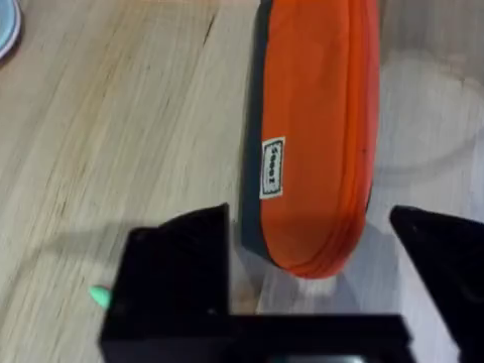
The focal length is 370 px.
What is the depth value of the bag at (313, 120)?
~19.8 cm
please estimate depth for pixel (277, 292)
~25.1 cm
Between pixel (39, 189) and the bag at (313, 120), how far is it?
~18.8 cm
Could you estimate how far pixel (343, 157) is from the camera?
~18.7 cm
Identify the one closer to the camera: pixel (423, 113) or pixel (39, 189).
Pixel (39, 189)
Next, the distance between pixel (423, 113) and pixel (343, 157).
~15.0 cm
